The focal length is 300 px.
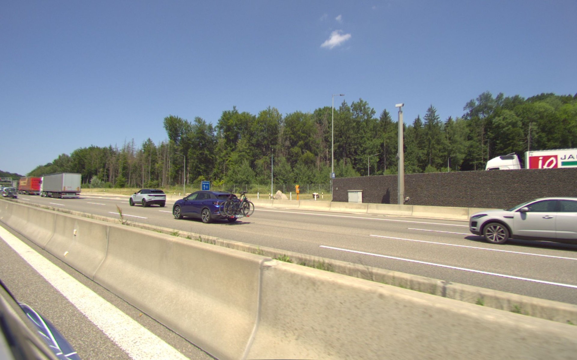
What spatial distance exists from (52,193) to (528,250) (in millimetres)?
62916

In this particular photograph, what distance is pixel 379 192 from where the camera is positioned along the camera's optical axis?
91.3 ft

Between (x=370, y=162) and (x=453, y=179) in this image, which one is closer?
(x=453, y=179)

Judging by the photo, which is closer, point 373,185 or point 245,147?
point 373,185

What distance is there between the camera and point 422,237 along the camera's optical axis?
1154cm

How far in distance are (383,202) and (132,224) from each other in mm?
20967

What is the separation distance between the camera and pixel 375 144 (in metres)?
76.0

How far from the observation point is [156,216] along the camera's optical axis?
19.8 metres

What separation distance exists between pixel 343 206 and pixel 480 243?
15.4 meters

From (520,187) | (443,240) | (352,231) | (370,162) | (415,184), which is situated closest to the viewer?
(443,240)

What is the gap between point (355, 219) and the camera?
20.1 m

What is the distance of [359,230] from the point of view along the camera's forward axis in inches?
532

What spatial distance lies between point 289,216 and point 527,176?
17739 millimetres

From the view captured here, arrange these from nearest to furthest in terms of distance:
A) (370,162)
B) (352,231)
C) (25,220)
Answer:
(25,220)
(352,231)
(370,162)

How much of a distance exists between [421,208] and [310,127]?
59.0 m

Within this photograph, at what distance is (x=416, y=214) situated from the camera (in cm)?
2141

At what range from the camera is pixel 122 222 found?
15528 mm

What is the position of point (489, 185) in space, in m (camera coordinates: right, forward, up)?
(15.00, 21.86, -0.46)

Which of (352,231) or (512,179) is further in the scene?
(512,179)

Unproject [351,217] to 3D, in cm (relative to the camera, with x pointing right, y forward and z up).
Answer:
(479, 2143, -269)

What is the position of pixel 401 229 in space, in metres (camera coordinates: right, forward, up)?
(5.64, 14.33, -2.33)

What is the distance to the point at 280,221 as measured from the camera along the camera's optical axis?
43.5ft

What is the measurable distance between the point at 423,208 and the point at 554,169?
8320 millimetres
